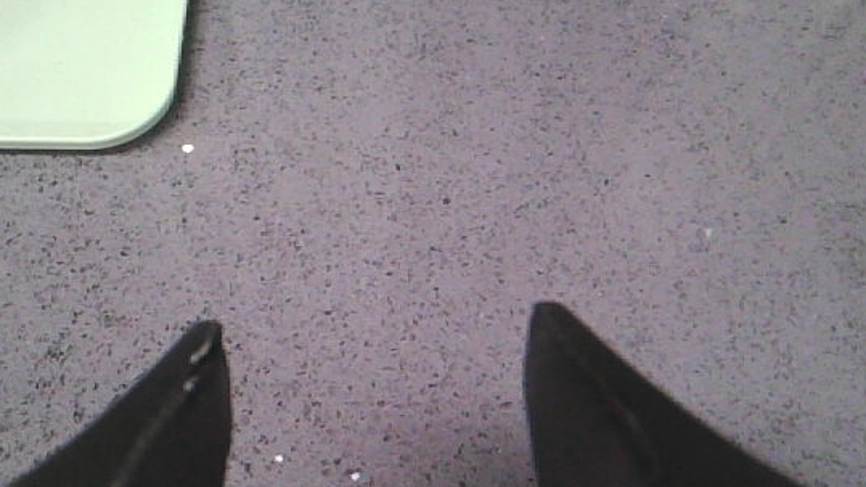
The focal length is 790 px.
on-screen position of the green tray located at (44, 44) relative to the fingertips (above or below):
above
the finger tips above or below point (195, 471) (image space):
above
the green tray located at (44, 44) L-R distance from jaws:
160 millimetres to the left
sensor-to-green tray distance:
379 millimetres
